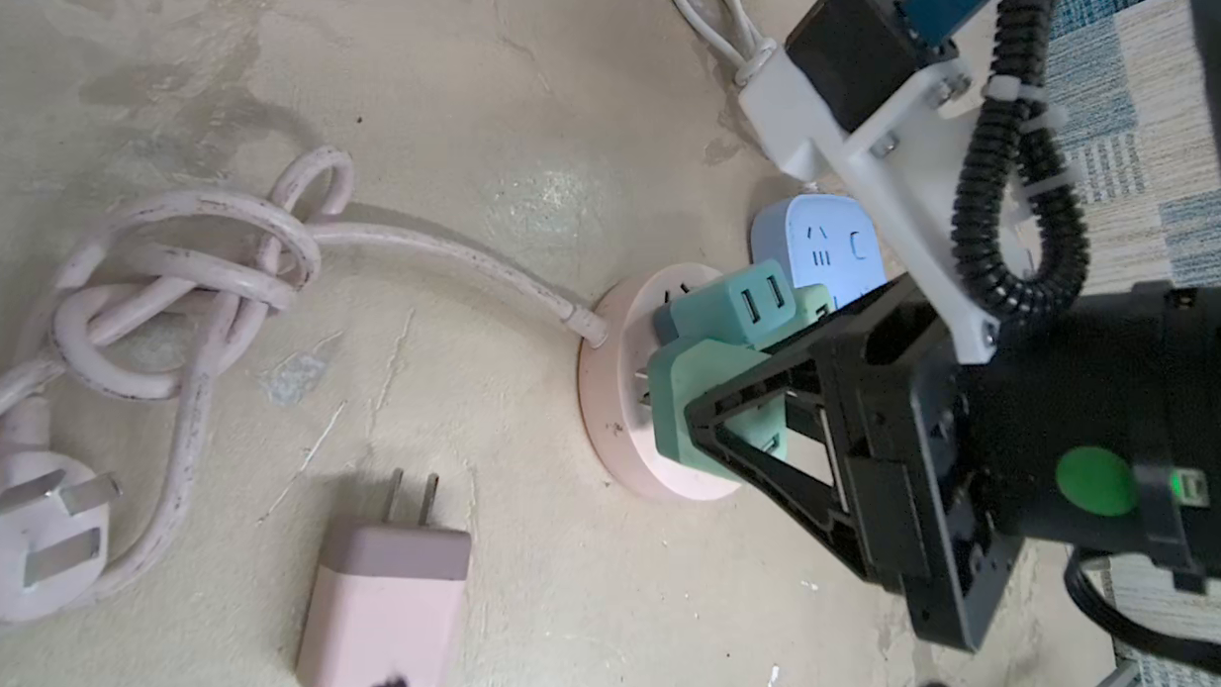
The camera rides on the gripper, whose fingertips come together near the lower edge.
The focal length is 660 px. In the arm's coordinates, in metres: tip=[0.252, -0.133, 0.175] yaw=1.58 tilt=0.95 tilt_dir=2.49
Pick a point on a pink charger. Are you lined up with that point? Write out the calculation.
Pink charger: pixel (382, 610)
Where the gripper would land, going straight down: (337, 537)
Offset right in the picture ≈ 0.013 m
Offset up in the picture ≈ -0.019 m
Picture right, in the arm's axes = (cos(yaw), sin(yaw)) = (cos(1.58), sin(1.58)) = (-0.009, 1.000)
Picture up, in the arm's axes = (-sin(yaw), cos(yaw)) = (-1.000, -0.009)
Move = offset right × picture right + offset up × picture up = 0.013 × (-0.009, 1.000) + (-0.019) × (-1.000, -0.009) = (0.019, 0.013) m
New position = tip + move = (0.252, -0.133) + (0.019, 0.013) = (0.271, -0.120) m
Distance to move = √(0.019² + 0.013²) = 0.023 m
Lined up (within 0.02 m)? 0.023 ≥ 0.02, so no
